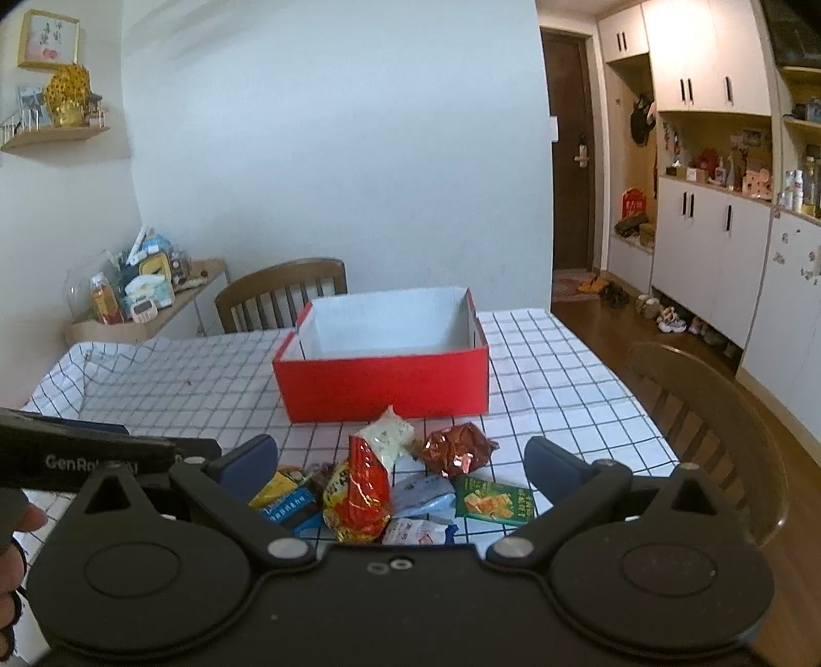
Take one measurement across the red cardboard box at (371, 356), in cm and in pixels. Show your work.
True size: about 27.2 cm
Edges: (273, 362), (488, 349)
Apparent size = sqrt((488 - 273)^2 + (362 - 349)^2) = 215 px
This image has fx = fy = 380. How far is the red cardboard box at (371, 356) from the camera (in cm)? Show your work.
Depth = focal length * true size / apparent size = 380 * 27.2 / 215 = 48.1 cm
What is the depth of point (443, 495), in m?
0.36
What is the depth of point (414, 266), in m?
1.42
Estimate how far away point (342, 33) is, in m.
0.97
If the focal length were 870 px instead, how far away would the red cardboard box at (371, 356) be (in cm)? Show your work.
Depth = focal length * true size / apparent size = 870 * 27.2 / 215 = 110.1 cm
